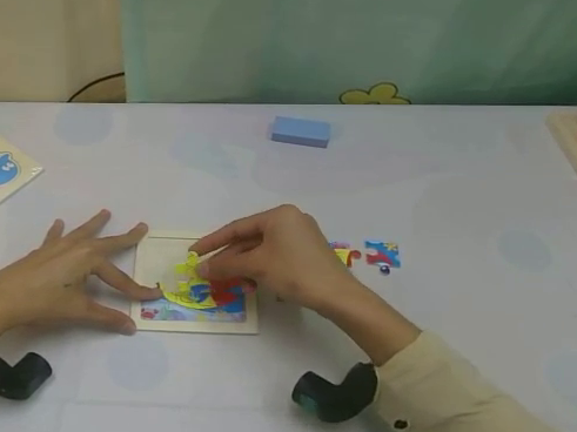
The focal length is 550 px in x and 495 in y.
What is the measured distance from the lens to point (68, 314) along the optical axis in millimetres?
409

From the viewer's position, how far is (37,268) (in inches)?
15.81

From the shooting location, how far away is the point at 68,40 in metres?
0.548

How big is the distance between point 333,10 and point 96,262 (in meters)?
0.366

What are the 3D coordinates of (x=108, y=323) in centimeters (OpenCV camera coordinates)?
(-14.6, 10.0, 43.9)

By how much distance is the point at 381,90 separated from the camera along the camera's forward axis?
2.241 feet

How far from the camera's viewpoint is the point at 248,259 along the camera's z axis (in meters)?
0.437

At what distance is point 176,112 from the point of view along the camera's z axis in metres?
0.631

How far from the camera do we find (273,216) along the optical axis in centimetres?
44.2

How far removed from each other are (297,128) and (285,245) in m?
0.244

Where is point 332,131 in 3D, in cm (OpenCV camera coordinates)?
(4.8, -10.5, 63.1)

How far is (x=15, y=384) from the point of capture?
39.6cm

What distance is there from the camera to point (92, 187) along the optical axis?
1.765 feet

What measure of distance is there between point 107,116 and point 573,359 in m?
0.503

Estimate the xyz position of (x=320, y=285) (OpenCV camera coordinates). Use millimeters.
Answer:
(20, 53, 398)
